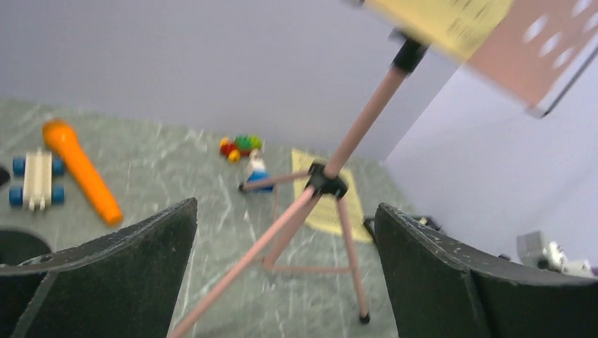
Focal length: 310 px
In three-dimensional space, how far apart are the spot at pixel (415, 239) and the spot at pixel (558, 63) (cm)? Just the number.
38.8

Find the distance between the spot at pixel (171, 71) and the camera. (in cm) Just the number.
67.1

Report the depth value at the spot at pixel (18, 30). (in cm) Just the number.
53.8

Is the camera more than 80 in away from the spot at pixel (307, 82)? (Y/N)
N

